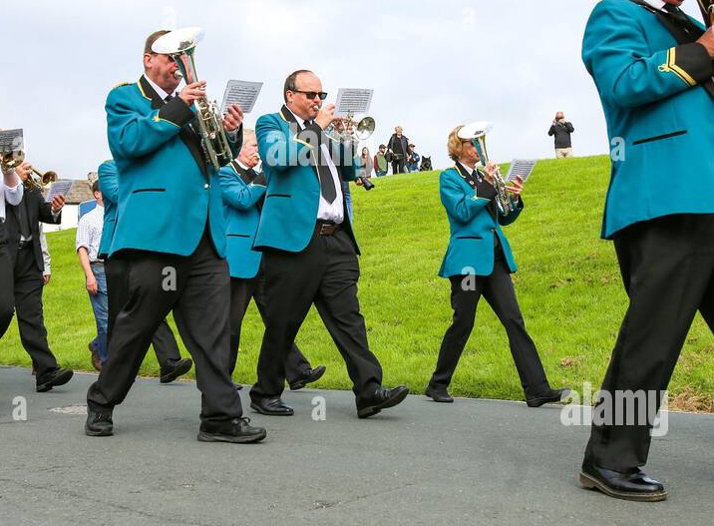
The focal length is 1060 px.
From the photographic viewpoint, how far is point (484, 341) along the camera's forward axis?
11584 millimetres

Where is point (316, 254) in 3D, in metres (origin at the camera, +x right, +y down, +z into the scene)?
(-0.30, -0.07, 7.75)

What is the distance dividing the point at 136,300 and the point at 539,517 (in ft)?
10.4

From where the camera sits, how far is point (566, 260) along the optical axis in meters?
14.7

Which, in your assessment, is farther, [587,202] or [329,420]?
[587,202]

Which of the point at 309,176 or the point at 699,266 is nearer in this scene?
the point at 699,266

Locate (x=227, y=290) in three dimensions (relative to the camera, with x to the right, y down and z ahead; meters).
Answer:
(-0.83, 0.18, 6.78)

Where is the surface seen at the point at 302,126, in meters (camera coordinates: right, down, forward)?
(-0.41, -1.03, 7.92)

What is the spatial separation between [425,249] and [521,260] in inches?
164

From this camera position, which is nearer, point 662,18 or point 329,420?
point 662,18

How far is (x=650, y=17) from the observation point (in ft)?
16.0

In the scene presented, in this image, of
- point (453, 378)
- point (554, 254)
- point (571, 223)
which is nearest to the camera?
point (453, 378)

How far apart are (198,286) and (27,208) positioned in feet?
14.9

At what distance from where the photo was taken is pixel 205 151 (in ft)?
21.9

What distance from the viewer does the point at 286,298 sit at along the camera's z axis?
7741 mm

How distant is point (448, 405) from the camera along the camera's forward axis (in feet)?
28.2

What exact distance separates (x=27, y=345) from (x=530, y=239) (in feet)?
31.0

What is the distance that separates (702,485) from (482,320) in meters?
7.60

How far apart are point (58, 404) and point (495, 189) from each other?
13.5ft

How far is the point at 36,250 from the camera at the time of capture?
10547mm

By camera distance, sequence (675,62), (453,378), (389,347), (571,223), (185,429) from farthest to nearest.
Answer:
(571,223), (389,347), (453,378), (185,429), (675,62)

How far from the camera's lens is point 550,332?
1145 centimetres

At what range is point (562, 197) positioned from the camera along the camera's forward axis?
73.1 feet
